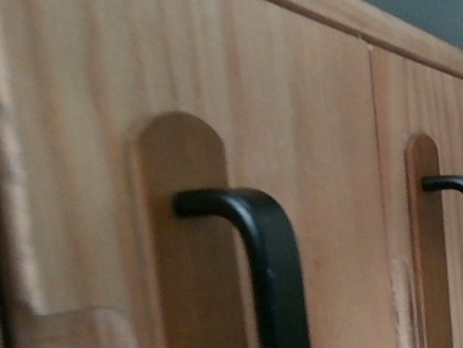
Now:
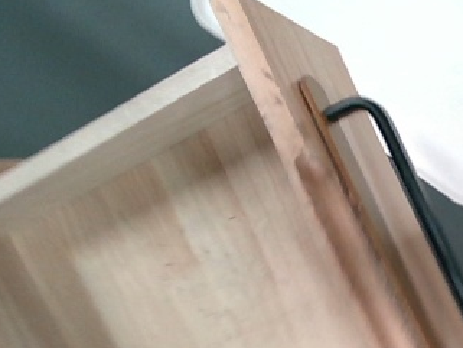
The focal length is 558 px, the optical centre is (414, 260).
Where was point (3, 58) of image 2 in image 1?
out of view
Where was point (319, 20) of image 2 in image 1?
out of view
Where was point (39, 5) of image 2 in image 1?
out of view
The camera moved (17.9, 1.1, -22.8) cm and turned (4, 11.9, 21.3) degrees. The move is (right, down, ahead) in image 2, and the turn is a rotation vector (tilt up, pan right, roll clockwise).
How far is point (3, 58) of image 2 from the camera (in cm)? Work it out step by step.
In image 1: out of view, so can't triangulate
Estimated depth ≈ 64.9 cm
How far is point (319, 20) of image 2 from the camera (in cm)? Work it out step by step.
In image 1: out of view, so can't triangulate
Estimated depth ≈ 55.6 cm
